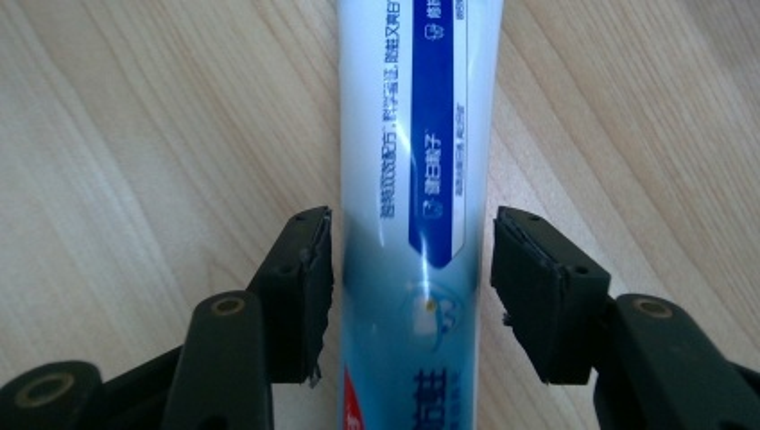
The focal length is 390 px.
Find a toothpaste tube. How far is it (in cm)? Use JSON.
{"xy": [418, 43], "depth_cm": 9.9}
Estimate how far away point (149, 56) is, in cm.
13.0
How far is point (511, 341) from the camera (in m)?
0.126
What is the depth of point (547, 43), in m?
0.127
